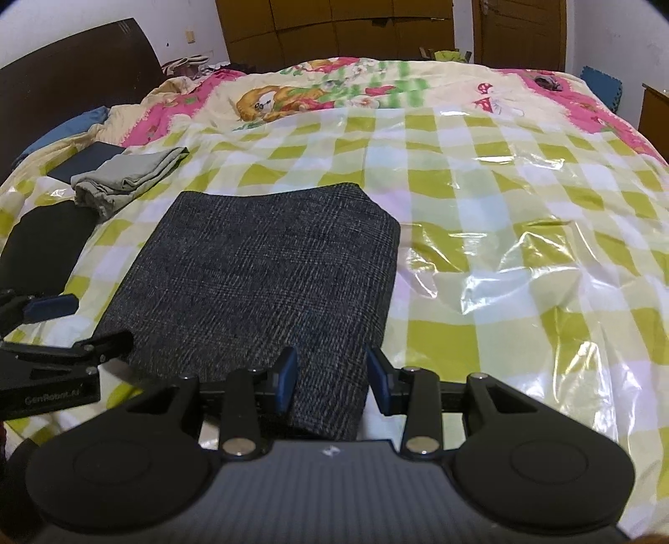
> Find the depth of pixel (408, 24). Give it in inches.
59.2
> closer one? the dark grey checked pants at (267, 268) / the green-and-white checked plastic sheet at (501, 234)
dark grey checked pants
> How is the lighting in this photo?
Bright, with glare on the shiny sheet
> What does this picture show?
Black gripper jaws are in front of a folded dark grey checked cloth on a bed covered with a shiny green-and-white checked sheet, with other folded fabrics to the left.
